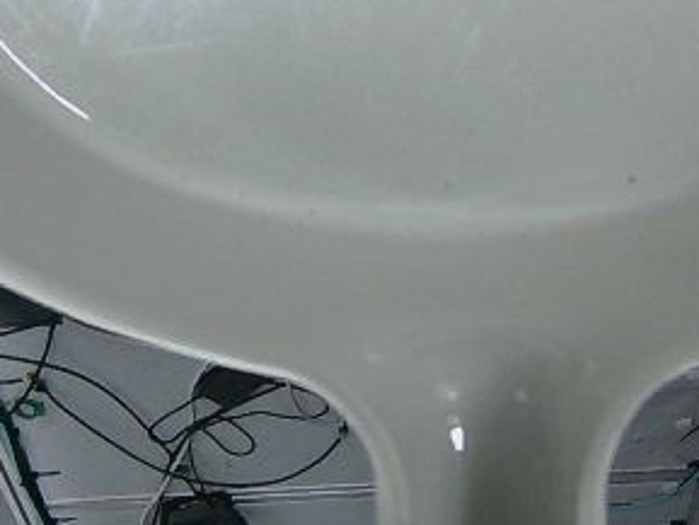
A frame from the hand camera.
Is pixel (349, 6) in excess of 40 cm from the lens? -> no
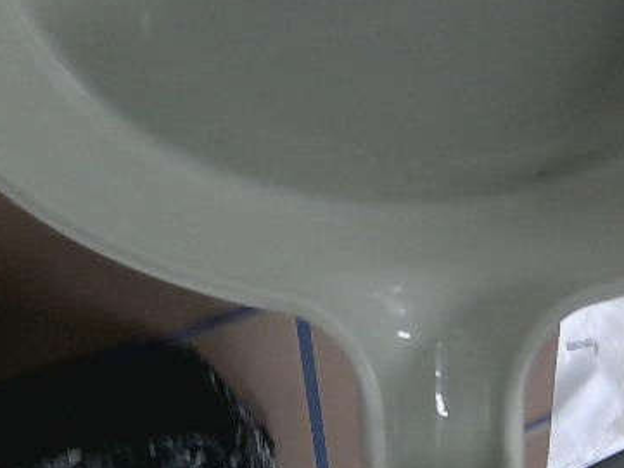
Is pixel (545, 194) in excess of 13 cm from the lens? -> yes
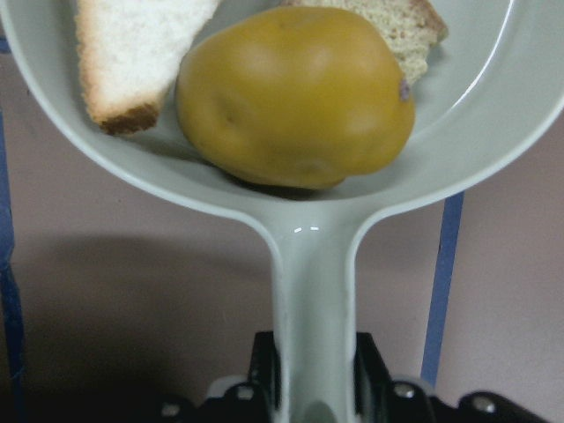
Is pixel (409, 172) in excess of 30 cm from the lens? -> no
